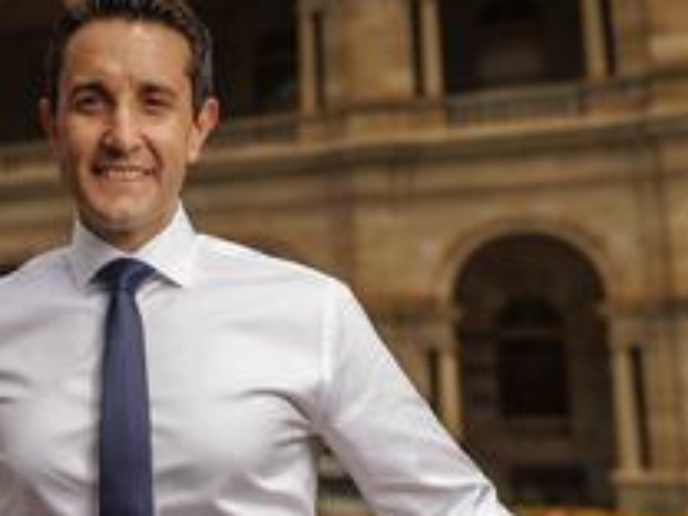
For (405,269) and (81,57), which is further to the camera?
(405,269)

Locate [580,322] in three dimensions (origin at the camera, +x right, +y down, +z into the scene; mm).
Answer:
(4053, 1244, 19132)

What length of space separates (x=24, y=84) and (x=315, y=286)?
70.5 ft

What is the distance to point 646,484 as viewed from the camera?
624 inches

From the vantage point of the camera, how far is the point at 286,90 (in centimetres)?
2122

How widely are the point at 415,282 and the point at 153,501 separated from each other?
15.6 meters

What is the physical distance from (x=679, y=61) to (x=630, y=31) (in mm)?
1031

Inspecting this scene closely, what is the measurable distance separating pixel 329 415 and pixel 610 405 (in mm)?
18032

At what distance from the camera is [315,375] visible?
1.55m

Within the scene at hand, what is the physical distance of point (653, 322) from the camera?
1641cm

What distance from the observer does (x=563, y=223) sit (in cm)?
1691

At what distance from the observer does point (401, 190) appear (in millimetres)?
17292

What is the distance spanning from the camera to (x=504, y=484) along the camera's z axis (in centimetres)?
1847

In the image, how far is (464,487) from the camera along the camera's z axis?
5.10 feet

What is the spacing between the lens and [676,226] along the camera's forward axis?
1654 cm

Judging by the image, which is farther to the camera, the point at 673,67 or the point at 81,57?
the point at 673,67

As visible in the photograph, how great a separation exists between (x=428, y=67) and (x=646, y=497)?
801cm

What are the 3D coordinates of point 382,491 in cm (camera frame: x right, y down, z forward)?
(5, 38, 158)

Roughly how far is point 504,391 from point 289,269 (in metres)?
18.1

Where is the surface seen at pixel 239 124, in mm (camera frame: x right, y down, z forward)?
(-2051, -2534, 17875)
